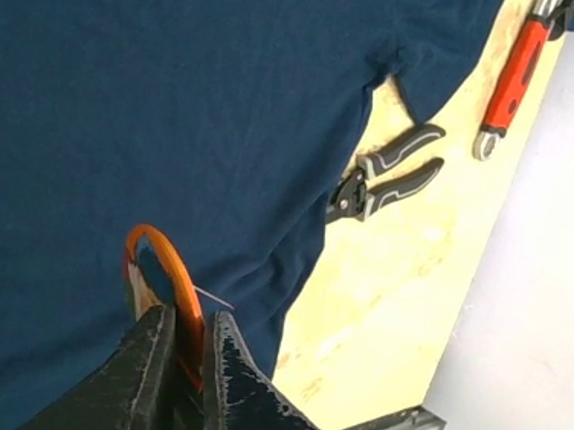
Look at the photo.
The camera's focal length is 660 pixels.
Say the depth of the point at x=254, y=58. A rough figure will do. 0.39 metres.
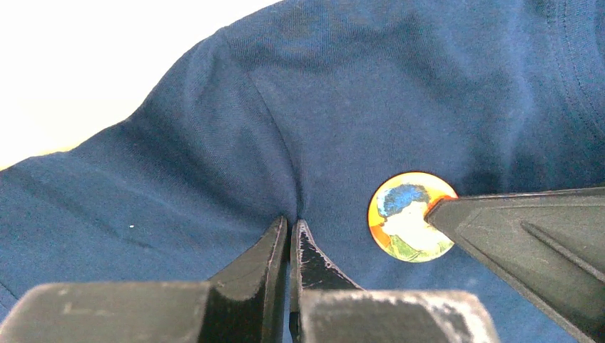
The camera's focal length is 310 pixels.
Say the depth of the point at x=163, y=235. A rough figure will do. 0.15 metres.
